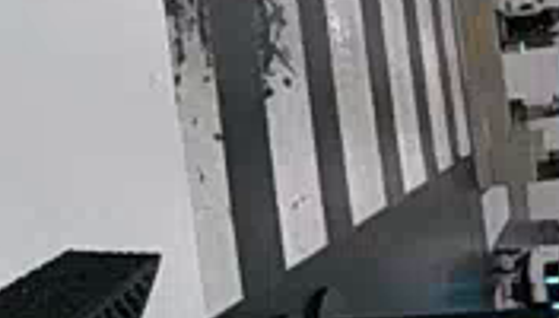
pixel <408, 116> z distance from camera (metres): 4.30
closer one (pixel <61, 119>, pixel <452, 230>): pixel <61, 119>
distance from camera to pixel <55, 71> (metres): 0.51
range pixel <481, 122> to pixel <452, 230> (metres): 1.77
pixel <481, 122> distance from viewpoint (metres): 6.53
